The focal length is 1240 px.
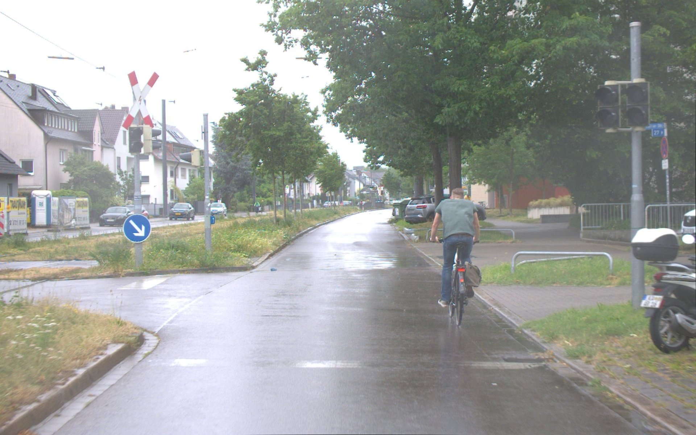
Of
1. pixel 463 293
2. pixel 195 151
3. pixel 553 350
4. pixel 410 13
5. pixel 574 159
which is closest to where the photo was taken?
pixel 553 350

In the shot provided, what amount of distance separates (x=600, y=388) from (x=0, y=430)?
505 cm

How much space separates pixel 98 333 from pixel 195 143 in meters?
13.9

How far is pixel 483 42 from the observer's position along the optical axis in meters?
40.6

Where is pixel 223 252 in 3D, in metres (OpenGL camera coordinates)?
(-2.73, -0.88, -27.83)

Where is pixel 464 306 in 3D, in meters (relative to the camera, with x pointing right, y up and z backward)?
(1.45, -1.13, -15.11)

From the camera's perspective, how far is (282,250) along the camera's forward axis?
3561cm

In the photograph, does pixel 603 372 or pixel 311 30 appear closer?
pixel 603 372

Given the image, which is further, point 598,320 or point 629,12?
point 629,12

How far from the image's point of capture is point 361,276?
24245mm

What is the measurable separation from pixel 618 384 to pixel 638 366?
739mm

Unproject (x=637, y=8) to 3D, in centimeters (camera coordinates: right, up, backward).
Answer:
(986, 688, -4198)

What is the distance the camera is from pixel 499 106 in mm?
41700

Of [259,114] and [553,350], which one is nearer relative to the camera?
[553,350]

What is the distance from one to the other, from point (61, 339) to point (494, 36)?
39.7 m

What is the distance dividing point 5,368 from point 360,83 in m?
40.9

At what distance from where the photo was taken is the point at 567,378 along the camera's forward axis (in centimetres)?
1105

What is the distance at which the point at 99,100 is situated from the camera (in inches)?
1023

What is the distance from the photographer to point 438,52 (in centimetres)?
4618

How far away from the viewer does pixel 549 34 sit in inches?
1631

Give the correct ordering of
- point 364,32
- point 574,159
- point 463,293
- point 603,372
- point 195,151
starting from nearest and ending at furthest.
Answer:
point 603,372
point 463,293
point 195,151
point 364,32
point 574,159

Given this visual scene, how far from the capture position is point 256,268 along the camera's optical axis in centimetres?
2715

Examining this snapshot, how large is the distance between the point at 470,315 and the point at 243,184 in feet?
38.8
